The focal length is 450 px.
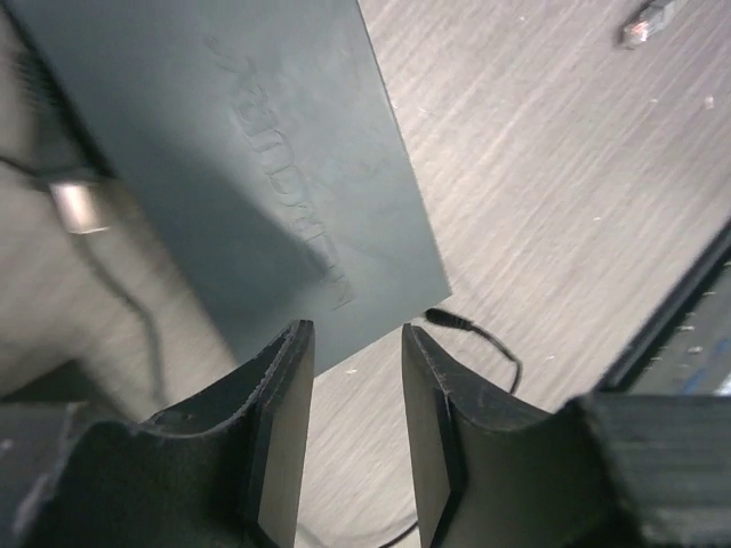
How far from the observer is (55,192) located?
0.144m

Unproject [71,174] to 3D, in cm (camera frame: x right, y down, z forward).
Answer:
(-9.2, -3.2, 13.9)

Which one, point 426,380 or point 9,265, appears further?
point 9,265

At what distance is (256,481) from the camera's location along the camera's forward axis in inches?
2.75

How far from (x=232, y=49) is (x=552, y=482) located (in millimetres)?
153

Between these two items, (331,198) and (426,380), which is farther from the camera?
(331,198)

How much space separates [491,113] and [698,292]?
25.4 cm

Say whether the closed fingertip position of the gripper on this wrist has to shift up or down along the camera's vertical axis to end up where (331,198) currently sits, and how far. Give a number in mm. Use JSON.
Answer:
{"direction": "up", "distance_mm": 49}

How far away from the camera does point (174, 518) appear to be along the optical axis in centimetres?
4.8

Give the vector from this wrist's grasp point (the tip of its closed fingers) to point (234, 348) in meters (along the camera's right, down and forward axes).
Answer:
(-0.049, 0.010, 0.027)

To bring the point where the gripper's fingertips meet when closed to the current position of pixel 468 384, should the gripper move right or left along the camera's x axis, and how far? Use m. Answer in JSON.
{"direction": "right", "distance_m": 0.024}

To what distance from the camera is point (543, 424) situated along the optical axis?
0.137ft

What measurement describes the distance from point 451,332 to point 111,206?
0.178 m

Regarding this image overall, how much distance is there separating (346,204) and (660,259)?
25.7 centimetres

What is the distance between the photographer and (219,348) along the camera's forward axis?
20.1 cm

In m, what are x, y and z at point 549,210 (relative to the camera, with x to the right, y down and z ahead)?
(0.106, -0.038, 0.258)

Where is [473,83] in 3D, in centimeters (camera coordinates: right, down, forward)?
(5.1, -9.2, 21.4)

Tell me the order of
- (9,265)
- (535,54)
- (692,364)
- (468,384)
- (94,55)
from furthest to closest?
1. (692,364)
2. (535,54)
3. (9,265)
4. (94,55)
5. (468,384)

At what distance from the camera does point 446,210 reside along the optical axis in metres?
0.229

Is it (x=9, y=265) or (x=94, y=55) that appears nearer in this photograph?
(x=94, y=55)

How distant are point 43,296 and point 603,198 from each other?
292mm

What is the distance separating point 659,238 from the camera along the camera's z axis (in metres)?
0.307

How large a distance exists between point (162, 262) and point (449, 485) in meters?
0.151

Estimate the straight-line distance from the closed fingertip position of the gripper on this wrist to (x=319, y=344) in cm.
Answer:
4.7

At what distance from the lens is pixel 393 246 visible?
19.2 cm

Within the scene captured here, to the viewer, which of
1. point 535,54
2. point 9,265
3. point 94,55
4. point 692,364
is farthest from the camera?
point 692,364

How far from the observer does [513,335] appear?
0.276 metres
